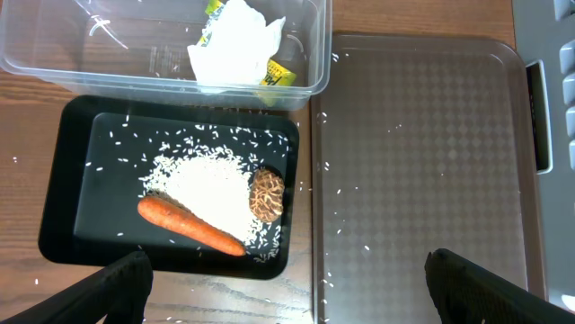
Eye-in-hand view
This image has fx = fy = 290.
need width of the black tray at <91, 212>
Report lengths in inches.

Approximately 7.8 in.

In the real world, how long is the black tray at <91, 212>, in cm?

Roughly 27.8 cm at its longest.

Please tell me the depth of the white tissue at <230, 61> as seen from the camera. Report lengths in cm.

The depth is 33.9 cm.

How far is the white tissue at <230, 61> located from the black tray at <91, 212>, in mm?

Approximately 249 mm.

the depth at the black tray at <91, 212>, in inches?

Its depth is about 13.9 in.

